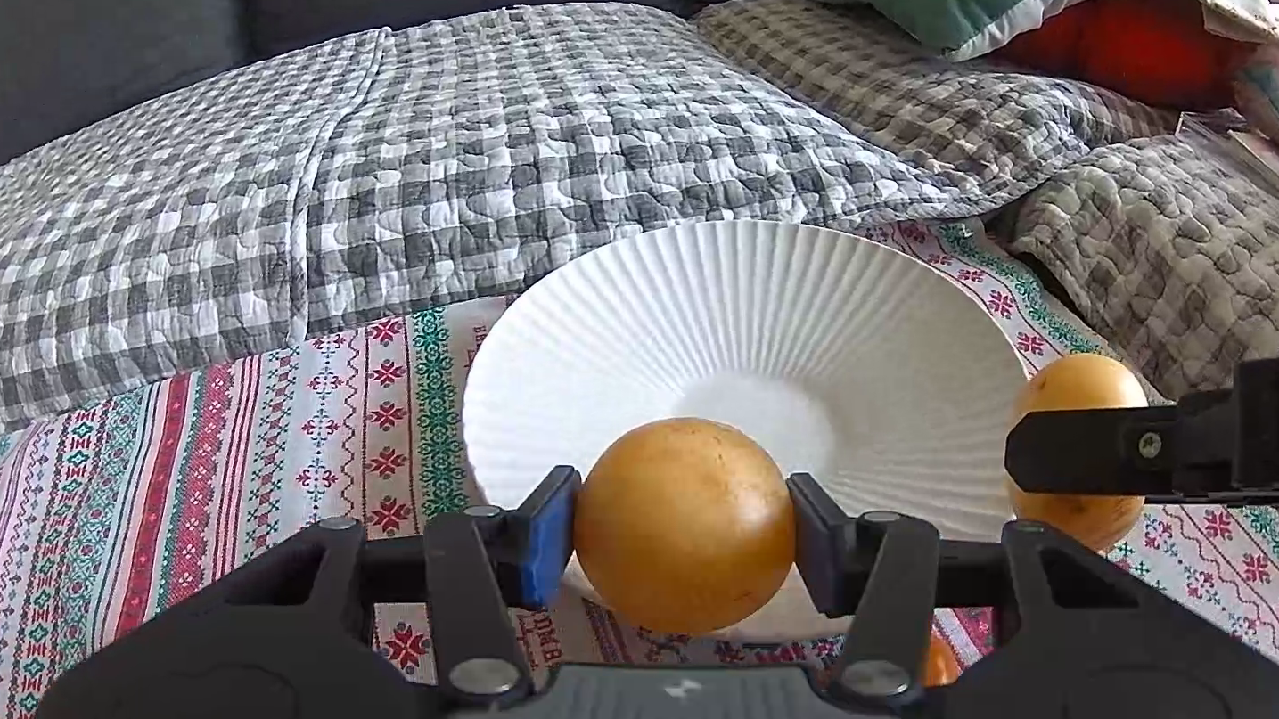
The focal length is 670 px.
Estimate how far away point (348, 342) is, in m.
0.307
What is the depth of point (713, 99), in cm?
42.0
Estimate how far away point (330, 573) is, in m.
0.077
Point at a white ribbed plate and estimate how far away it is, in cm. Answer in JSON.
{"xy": [823, 342], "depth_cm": 28.9}
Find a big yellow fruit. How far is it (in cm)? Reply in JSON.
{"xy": [1085, 379], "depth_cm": 14.0}
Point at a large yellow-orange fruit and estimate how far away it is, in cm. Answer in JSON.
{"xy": [684, 523], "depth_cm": 12.4}
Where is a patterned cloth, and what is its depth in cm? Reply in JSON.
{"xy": [124, 502], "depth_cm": 22.2}
